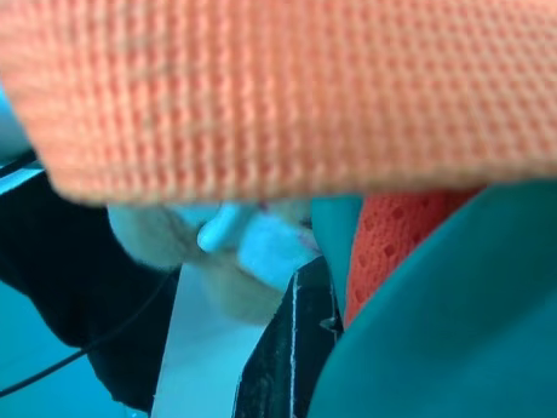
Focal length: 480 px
[request] For this image, determine the depth of the spot at (401, 213). Answer in a sentence.
[reply] The spot at (401, 213) sits 61 mm from the camera.
[request] For this image, determine the depth of the spot at (355, 296). Answer in a sentence.
[reply] The spot at (355, 296) sits 63 mm from the camera.
[request] For this image, determine the depth of the spot at (36, 145). Answer in a sentence.
[reply] The spot at (36, 145) sits 54 mm from the camera.
[request] For this image, determine the depth of the spot at (250, 393). Answer in a sentence.
[reply] The spot at (250, 393) sits 69 mm from the camera.
[request] For this image, determine the depth of the spot at (428, 204). Answer in a sentence.
[reply] The spot at (428, 204) sits 60 mm from the camera.
[request] For this image, determine the depth of the spot at (545, 293). Answer in a sentence.
[reply] The spot at (545, 293) sits 52 mm from the camera.
